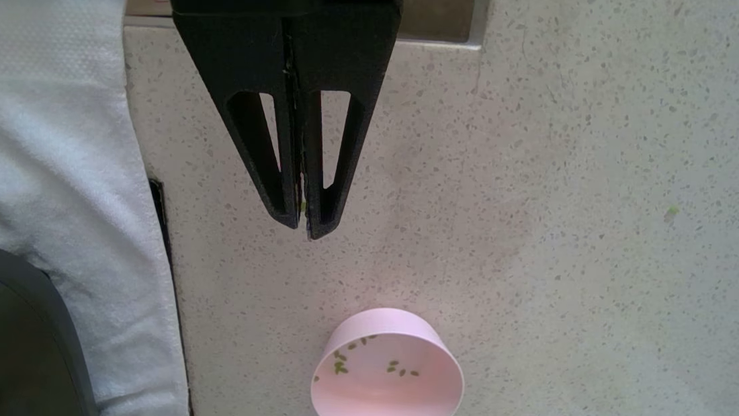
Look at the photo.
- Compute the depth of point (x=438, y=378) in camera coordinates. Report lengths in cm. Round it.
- 38 centimeters
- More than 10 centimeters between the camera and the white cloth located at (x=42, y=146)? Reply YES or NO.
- YES
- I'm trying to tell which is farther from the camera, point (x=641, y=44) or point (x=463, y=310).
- Point (x=463, y=310)
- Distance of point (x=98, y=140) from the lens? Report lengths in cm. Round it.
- 29 centimeters
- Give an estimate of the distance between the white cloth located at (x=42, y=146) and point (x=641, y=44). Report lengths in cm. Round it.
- 40 centimeters
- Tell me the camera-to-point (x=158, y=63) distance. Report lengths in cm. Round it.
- 28 centimeters
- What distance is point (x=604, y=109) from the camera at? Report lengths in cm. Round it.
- 30 centimeters
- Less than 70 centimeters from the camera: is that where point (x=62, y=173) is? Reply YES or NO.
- YES
